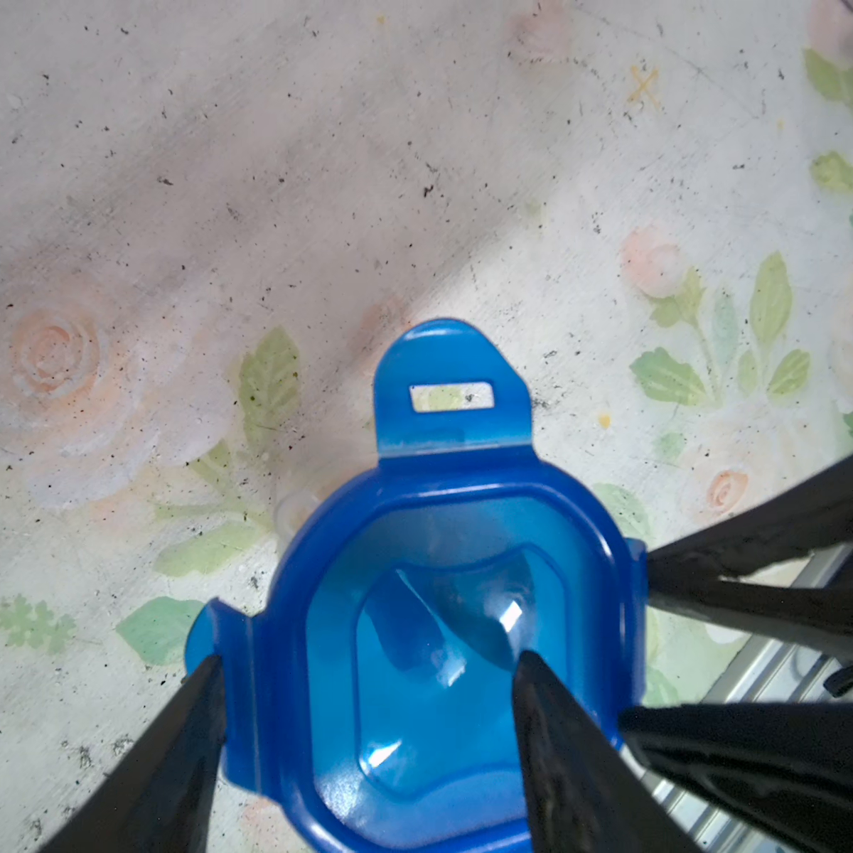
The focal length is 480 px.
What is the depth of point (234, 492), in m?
0.227
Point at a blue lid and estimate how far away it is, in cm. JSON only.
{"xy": [463, 558], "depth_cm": 10.2}
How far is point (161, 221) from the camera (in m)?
0.216
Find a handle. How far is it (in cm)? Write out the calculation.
Pixel: (483, 428)
Opposite edges: (374, 392), (521, 378)
Span in the image = sqrt((521 - 374)**2 + (392 - 378)**2) = 148 px
Real span ~ 3.1 cm
Distance from the camera = focal length * real span / span in the image = 480 * 3.1 / 148 = 10.1 cm
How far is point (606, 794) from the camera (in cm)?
6.2
